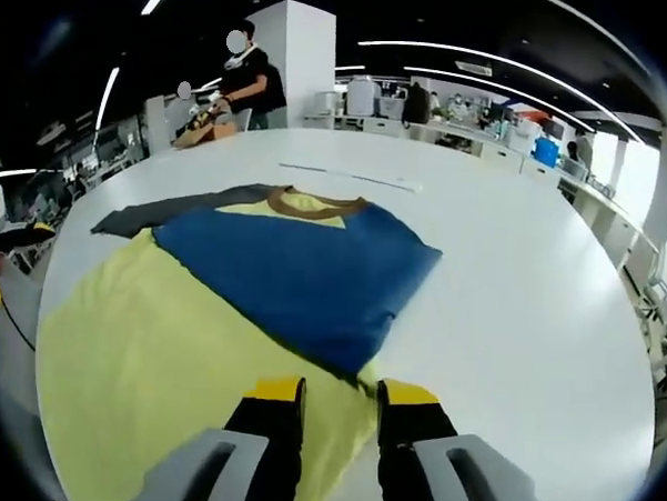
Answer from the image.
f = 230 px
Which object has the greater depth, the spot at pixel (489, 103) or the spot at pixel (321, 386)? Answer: the spot at pixel (489, 103)
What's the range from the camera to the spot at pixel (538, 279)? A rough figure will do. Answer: 18 centimetres
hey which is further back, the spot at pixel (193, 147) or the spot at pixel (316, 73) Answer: the spot at pixel (316, 73)
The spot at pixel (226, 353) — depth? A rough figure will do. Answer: 13 centimetres
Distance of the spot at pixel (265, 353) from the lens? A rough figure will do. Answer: 13 centimetres
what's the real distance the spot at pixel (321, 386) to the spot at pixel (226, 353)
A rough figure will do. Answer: 6 centimetres
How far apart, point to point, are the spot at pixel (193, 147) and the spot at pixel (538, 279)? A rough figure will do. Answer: 138 centimetres
